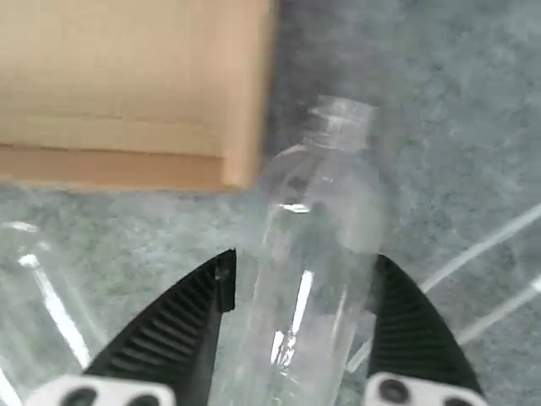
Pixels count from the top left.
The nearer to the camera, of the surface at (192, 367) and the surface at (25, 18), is the surface at (192, 367).
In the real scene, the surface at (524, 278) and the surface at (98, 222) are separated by 6.5 in, point to point.
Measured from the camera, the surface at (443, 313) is 6.0 in away.
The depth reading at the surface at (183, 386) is 3.2 in.
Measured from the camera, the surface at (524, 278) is 5.9 in away.
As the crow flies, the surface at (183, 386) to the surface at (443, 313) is 4.4 in.
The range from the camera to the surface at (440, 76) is 5.2 in.
